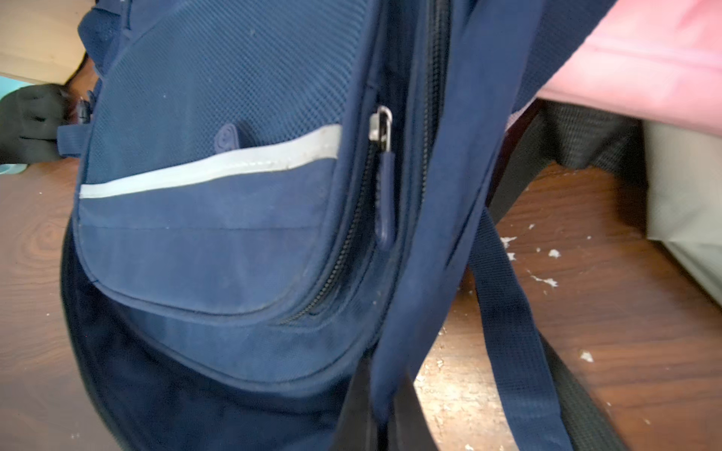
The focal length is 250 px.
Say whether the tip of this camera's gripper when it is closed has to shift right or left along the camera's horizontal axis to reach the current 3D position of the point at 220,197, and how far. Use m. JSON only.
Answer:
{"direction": "left", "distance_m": 0.058}

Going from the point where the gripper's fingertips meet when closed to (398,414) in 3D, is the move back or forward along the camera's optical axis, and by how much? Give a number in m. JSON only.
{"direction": "back", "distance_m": 0.030}

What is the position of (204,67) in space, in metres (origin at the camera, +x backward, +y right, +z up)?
(-0.122, -0.077, 0.070)

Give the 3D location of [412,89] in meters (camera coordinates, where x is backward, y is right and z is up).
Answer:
(-0.075, 0.015, 0.037)

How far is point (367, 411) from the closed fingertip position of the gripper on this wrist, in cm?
2.9

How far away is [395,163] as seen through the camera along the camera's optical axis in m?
0.08

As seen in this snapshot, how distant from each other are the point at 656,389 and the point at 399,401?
5.83 inches

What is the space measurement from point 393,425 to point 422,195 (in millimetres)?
58

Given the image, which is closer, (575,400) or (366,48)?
(366,48)

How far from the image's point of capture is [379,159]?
0.08 meters

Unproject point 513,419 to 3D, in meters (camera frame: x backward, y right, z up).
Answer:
(-0.134, 0.081, -0.098)

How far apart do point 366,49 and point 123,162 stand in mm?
174

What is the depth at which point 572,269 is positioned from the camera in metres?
0.14

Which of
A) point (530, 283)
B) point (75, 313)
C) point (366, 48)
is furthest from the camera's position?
point (75, 313)

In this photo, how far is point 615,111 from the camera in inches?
4.04

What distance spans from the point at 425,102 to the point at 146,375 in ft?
0.77

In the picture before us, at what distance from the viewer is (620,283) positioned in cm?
13.1

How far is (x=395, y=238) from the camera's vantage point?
0.08 metres

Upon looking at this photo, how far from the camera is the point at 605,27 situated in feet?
0.29

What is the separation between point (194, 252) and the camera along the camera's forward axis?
0.11 m

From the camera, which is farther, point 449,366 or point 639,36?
point 449,366

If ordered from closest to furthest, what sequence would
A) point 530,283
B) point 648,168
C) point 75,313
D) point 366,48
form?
point 366,48
point 648,168
point 530,283
point 75,313

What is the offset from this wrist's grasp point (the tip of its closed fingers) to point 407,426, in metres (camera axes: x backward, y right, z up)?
(0.033, 0.010, 0.004)

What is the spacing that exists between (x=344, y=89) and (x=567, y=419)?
0.577 ft

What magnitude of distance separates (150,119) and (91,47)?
205mm

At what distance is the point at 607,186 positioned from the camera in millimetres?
135

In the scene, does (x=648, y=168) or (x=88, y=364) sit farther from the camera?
(x=88, y=364)
